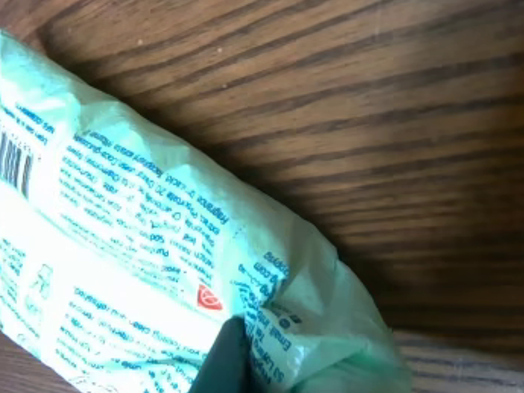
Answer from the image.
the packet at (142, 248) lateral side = left
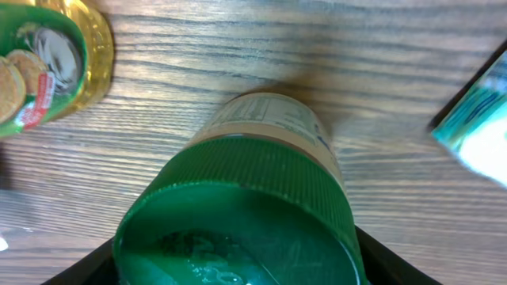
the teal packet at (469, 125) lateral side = right
